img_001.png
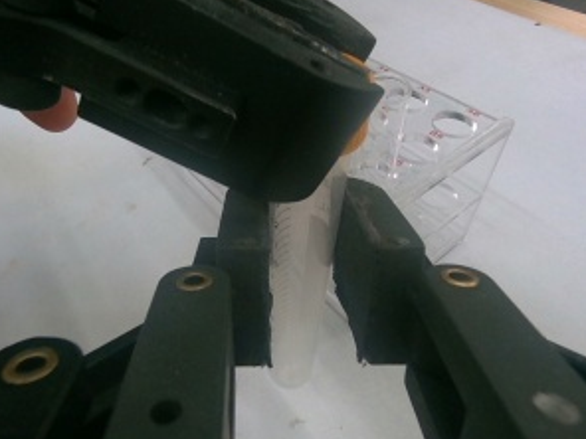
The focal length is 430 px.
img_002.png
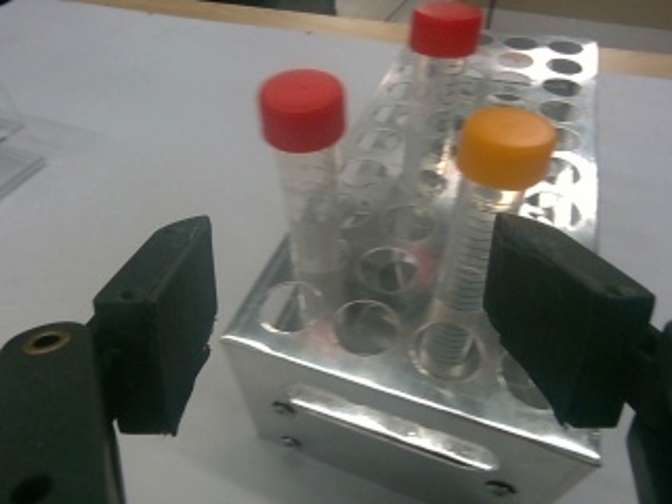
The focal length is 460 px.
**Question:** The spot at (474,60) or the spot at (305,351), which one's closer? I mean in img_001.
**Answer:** It looks like the spot at (305,351) is nearer.

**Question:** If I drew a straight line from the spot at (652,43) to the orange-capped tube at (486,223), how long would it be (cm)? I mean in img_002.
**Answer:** Roughly 221.8cm.

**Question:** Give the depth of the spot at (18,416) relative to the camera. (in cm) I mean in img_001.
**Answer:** Approximately 4.8cm.

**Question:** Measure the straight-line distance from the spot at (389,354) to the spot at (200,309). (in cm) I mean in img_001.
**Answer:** About 4.0cm, straight-line.

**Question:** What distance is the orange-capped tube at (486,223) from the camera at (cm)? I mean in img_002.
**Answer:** Approximately 10.3cm.

